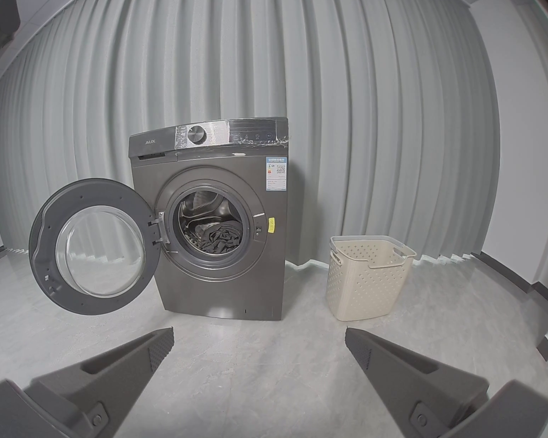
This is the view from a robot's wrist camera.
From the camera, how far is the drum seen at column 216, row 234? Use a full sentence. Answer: The drum seen at column 216, row 234 is at a depth of 80.7 cm.
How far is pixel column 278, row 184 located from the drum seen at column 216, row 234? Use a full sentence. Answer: The direct distance between pixel column 278, row 184 and the drum seen at column 216, row 234 works out to 38.5 cm.
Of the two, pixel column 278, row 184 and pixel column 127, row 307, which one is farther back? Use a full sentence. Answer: Of pixel column 278, row 184 and pixel column 127, row 307, the camera is farther from pixel column 127, row 307.
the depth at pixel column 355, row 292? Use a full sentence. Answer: The photo places pixel column 355, row 292 at a depth of 73.1 cm.
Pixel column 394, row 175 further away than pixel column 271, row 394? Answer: Yes
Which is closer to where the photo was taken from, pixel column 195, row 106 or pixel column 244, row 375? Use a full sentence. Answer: Of the two, pixel column 195, row 106 and pixel column 244, row 375, the one nearest the camera is pixel column 244, row 375.
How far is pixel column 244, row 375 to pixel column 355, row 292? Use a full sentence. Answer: The Euclidean distance from pixel column 244, row 375 to pixel column 355, row 292 measures 55.6 cm.
